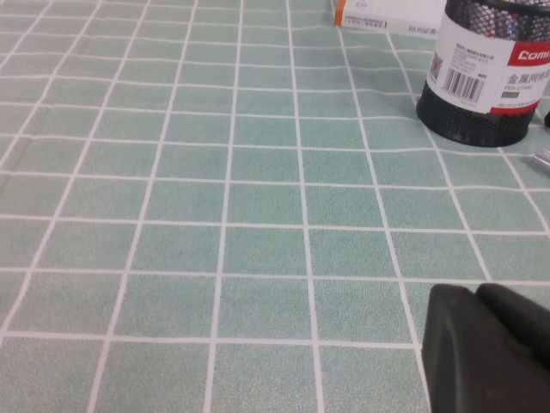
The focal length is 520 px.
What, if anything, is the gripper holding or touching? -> The gripper does not appear to be holding any object.
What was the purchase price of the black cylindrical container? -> The price of the container cannot be determined from the photo.
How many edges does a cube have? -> Twelve edges.
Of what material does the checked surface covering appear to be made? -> The surface covering appears to be made of fabric.
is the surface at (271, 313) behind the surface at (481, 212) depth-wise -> no
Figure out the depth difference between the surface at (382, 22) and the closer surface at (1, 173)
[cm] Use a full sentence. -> The front-to-back separation from the surface at (1, 173) back to the surface at (382, 22) is 18.1 centimetres.
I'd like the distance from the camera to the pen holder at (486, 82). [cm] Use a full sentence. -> The pen holder at (486, 82) is at a depth of 35.6 centimetres.
